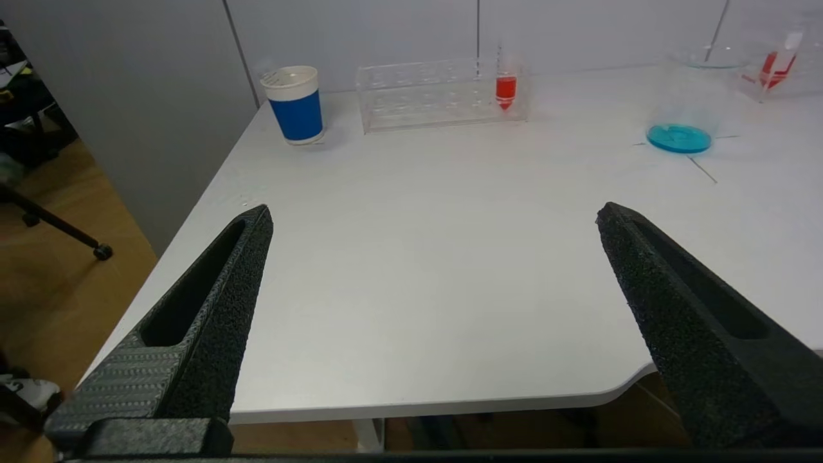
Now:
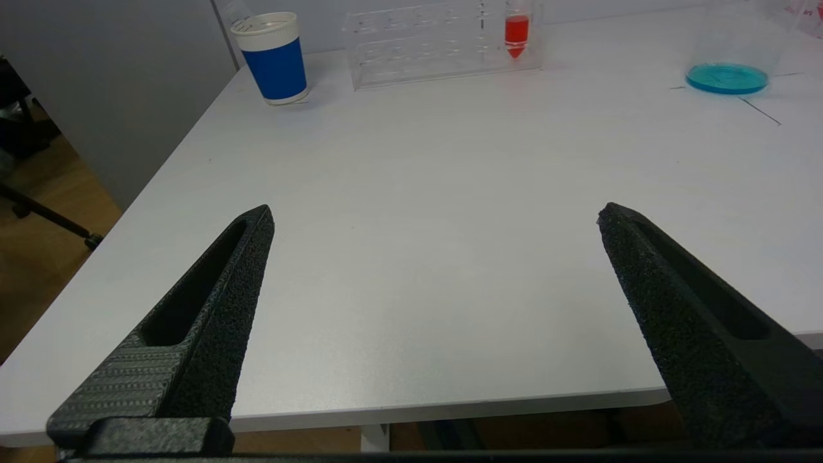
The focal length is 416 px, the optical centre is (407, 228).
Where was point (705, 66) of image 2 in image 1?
[662, 126]
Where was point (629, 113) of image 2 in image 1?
[597, 166]
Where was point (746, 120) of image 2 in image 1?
[690, 177]
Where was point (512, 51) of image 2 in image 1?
[501, 105]
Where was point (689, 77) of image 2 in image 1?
[649, 135]
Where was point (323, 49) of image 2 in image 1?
[335, 91]
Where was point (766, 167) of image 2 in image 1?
[700, 220]
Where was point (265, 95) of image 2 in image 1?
[286, 136]
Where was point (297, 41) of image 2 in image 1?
[316, 92]
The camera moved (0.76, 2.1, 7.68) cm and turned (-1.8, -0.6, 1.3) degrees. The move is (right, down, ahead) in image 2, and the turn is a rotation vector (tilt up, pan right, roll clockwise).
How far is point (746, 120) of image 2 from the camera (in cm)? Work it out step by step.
Match in image 1: (690, 177)
Lens distortion: small
Corrected for the turn = (690, 177) rotated by (1.8, 0.6, -1.3) degrees = (696, 157)
Disparity in x = 696 − 746 = -50 px
Pixels from centre = 696 − 407 = 289 px
Depth = (focal length × move right − pixels from centre × move ahead) / disparity = (416 × 0.76 − 289 × 7.68) / (-50) = (316.16 − 2219.52) / (-50) = -1903.36 / (-50) = 38.1 cm
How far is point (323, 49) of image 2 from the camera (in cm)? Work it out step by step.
Match in image 1: (335, 91)
Lens distortion: small
Corrected for the turn = (335, 91) rotated by (1.8, 0.6, -1.3) degrees = (335, 78)
Disparity in y = 78 − 49 = 29 px
Pixels from centre = 78 − 228 = -150 px
Depth = (focal length × move down − pixels from centre × move ahead) / disparity = (416 × 2.1 − (-150) × 7.68) / 29 = (873.6 − (-1152)) / 29 = 2025.6 / 29 = 69.8 cm
